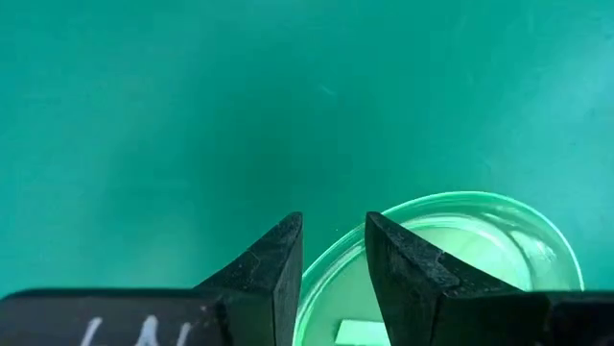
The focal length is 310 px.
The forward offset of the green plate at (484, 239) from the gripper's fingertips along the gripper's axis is 3.0 cm.
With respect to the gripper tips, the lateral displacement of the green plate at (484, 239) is 7.2 cm to the right.
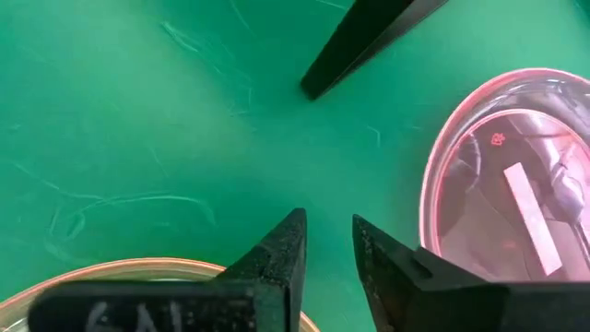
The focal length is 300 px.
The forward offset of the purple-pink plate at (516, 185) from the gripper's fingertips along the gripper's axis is 4.5 cm.
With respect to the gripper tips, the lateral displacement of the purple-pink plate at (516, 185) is 10.4 cm to the right.
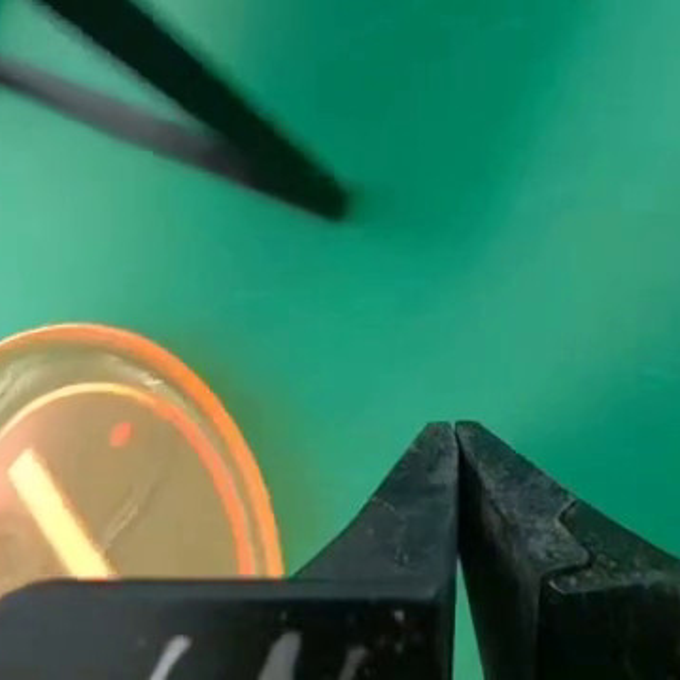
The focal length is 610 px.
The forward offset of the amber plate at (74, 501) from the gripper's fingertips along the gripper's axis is 7.5 cm.
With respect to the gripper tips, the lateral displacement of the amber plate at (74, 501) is 11.9 cm to the left.
